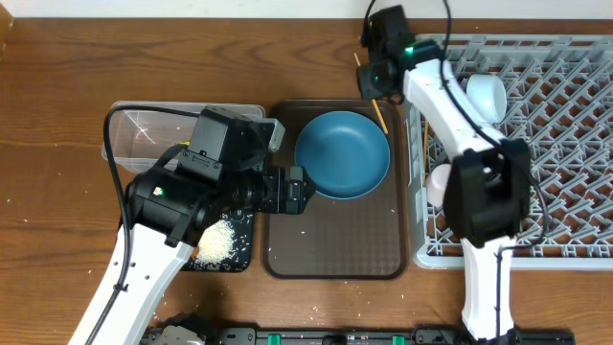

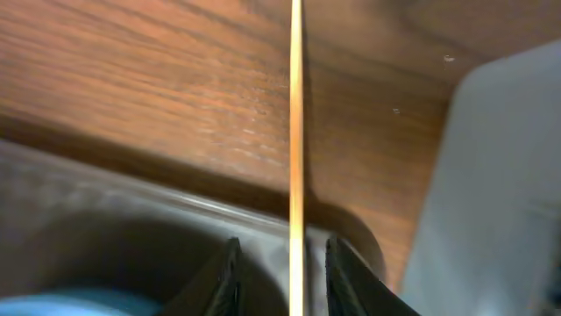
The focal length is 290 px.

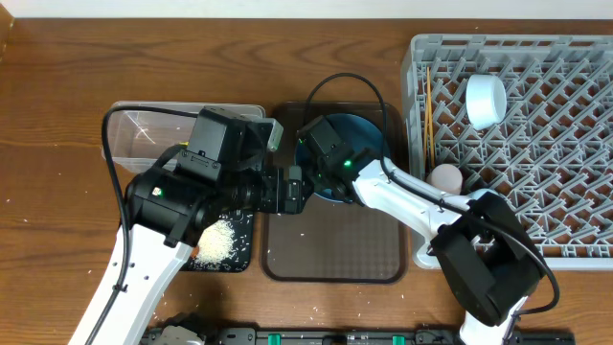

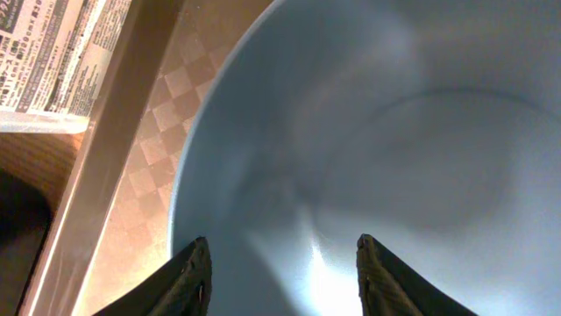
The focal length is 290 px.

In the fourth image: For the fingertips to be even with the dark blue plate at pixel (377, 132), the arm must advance 4.5 centimeters.
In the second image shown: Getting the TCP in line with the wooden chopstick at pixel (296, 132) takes 1.1 centimeters to the right and 1.5 centimeters up.
